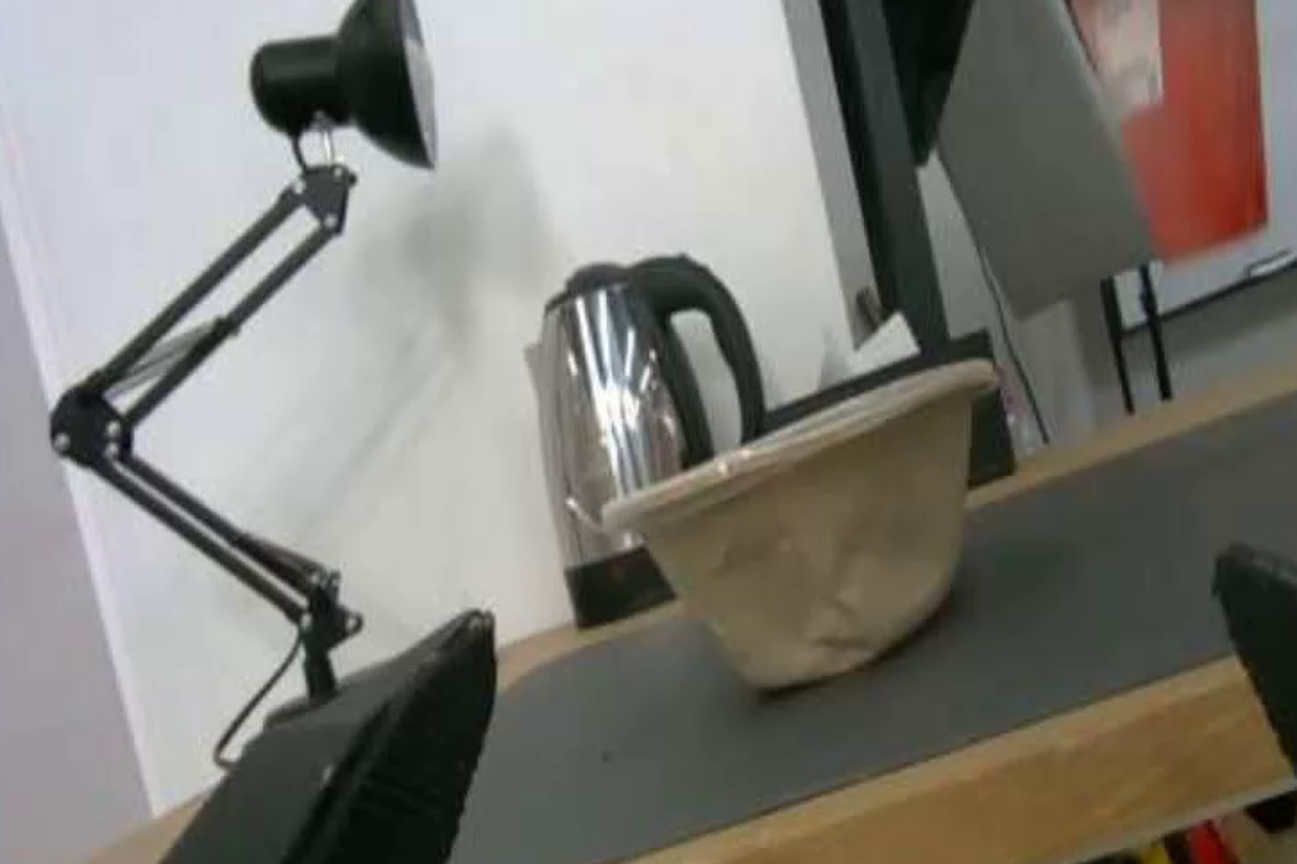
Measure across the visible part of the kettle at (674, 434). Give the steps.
True span ≈ 19.8 cm
Endpoints: (545, 452), (763, 423)
Span in pixels = √((763 - 545)² + (452 - 423)²) = 220 px
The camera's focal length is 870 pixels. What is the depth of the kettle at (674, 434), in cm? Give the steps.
Distance = focal length · true span / span in pixels = 870 · 19.8 / 220 = 78.3 cm
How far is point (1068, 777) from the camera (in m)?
0.238
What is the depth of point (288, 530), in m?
0.929
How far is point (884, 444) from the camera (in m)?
0.306
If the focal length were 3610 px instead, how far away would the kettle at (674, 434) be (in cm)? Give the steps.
Distance = focal length · true span / span in pixels = 3610 · 19.8 / 220 = 324.9 cm
